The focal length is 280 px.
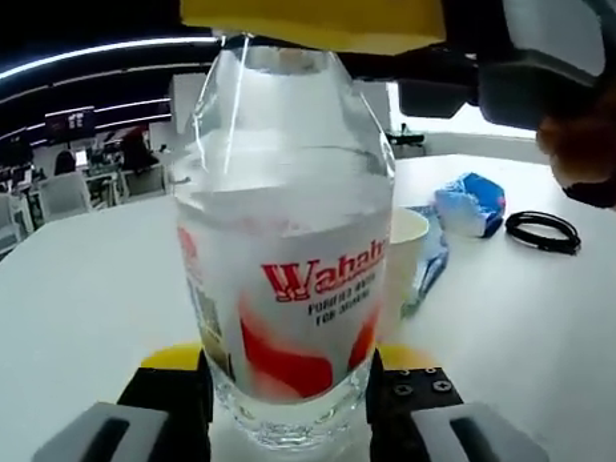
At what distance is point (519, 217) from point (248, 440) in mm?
456

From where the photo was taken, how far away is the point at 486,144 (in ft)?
7.05

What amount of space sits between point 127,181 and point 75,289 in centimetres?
273.9

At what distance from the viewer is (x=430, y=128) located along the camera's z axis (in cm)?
268.8

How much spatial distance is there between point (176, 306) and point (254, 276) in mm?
206

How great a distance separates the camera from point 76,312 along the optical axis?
0.20 metres

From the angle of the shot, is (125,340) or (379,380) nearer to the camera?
(379,380)

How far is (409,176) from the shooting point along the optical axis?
83.0 centimetres

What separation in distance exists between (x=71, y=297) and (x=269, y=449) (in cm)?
27.4

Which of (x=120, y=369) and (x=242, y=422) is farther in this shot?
(x=120, y=369)

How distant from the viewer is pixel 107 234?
438 millimetres

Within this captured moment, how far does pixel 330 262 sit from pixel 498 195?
0.43 meters

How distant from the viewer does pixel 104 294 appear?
23.7 cm

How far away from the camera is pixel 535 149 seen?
67.47 inches

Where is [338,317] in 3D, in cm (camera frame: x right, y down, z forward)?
(0.8, 2.1, 6.7)

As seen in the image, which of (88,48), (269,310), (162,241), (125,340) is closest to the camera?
(269,310)

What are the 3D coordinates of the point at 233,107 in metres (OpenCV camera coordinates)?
(-0.017, -0.028, 0.058)

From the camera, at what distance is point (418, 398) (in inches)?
2.67

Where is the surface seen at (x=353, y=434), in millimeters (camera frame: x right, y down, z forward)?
(23, 102, 112)

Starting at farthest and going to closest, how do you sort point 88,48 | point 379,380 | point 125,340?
point 88,48, point 125,340, point 379,380

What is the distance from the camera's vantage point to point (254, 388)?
74 millimetres

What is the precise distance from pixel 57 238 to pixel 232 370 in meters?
0.63

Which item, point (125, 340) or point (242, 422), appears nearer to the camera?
point (242, 422)
